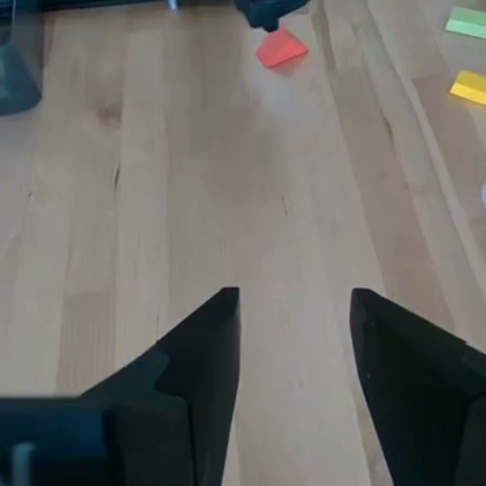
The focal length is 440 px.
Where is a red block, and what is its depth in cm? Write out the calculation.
Pixel: (281, 47)
Opposite edges: (257, 55), (296, 39)
Span in pixels = √((296 − 257)² + (55 − 39)²) = 42 px
Real span ≈ 5.2 cm
Distance = focal length × real span ÷ span in pixels = 440 × 5.2 ÷ 42 = 54.5 cm
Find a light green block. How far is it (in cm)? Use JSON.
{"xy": [470, 22], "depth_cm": 52.4}
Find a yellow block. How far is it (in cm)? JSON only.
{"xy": [478, 88], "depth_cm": 47.2}
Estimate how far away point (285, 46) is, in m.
0.529
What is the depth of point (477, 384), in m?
0.063
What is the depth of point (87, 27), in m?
0.556
